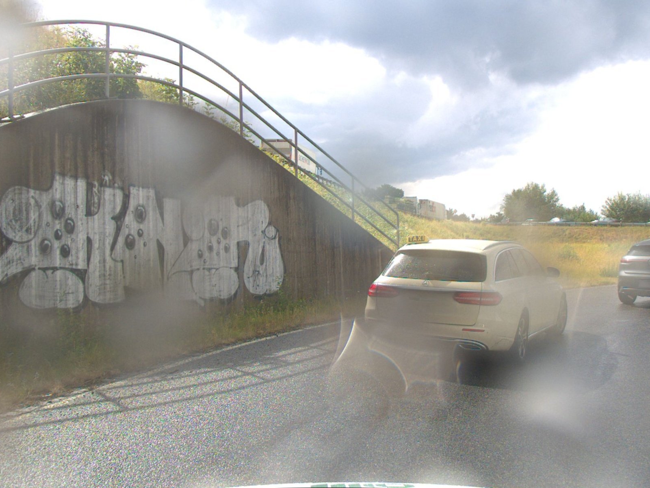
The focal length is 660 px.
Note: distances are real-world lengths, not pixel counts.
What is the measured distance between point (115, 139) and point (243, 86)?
3.98 metres

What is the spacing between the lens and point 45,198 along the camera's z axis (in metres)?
9.11

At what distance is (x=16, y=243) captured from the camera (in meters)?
8.63

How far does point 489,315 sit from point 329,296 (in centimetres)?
847

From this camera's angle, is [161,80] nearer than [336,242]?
Yes

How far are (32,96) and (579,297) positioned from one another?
1325 centimetres

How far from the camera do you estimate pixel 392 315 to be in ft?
25.4

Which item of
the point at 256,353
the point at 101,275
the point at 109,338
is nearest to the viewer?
the point at 256,353

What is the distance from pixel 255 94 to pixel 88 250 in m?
5.67

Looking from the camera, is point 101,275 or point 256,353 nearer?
point 256,353

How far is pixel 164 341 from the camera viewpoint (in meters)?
8.59

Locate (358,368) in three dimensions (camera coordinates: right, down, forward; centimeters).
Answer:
(38, 137, 762)

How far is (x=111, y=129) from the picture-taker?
10.3 metres

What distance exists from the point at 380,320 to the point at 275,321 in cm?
375

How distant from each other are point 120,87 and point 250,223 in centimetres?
362

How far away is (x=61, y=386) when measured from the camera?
636cm

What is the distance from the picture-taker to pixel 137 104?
1087 cm

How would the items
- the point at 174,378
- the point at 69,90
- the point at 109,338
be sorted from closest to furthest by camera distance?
1. the point at 174,378
2. the point at 109,338
3. the point at 69,90

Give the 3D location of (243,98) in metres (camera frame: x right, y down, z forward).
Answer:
(-1.71, -2.89, 13.70)

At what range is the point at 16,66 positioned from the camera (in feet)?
33.8

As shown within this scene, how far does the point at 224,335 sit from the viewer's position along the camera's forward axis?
31.5 ft

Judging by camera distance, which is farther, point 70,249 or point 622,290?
point 622,290

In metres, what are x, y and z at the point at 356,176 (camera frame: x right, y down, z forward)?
(0.81, -1.65, 16.83)
